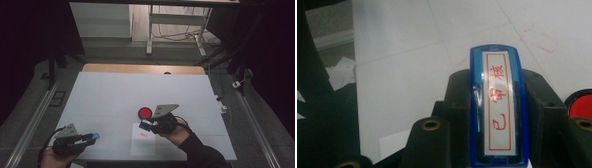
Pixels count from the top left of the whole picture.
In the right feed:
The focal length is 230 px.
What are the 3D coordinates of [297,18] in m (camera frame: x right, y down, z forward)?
(-0.215, -0.097, 0.363)

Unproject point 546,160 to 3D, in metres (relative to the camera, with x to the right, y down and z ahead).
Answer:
(0.034, 0.025, 0.073)

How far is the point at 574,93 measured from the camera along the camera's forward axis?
208mm

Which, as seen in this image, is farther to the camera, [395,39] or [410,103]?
[395,39]

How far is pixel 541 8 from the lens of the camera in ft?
0.972

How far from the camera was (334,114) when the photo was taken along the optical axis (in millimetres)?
304

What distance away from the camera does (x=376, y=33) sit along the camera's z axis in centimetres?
31.1

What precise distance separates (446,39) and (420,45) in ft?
0.106

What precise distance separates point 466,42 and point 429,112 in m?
0.100

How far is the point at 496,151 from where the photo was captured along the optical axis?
2.95 inches

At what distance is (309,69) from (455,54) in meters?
0.304

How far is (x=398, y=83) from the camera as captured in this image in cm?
26.2

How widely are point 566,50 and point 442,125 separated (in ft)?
0.785

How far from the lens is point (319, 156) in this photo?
234mm

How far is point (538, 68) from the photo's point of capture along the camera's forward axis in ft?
0.805

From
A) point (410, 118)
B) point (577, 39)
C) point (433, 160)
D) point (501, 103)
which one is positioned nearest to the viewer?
point (433, 160)

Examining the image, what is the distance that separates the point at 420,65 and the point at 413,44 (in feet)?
0.119

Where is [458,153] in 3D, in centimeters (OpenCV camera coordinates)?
(0.5, 2.3, 7.6)

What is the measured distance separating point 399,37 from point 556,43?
196 mm

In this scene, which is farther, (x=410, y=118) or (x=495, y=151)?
(x=410, y=118)

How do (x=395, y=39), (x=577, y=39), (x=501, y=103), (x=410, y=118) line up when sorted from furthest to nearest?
(x=395, y=39) > (x=577, y=39) > (x=410, y=118) > (x=501, y=103)

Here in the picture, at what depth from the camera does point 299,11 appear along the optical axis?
1.171 feet

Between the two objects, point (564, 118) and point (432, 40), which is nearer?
point (564, 118)
